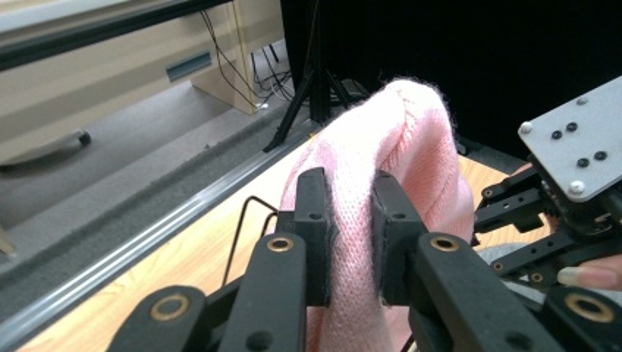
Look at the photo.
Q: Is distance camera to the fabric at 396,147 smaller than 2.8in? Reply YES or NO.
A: NO
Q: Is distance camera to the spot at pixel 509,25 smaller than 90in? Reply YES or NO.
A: YES
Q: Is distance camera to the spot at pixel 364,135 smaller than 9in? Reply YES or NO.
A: YES
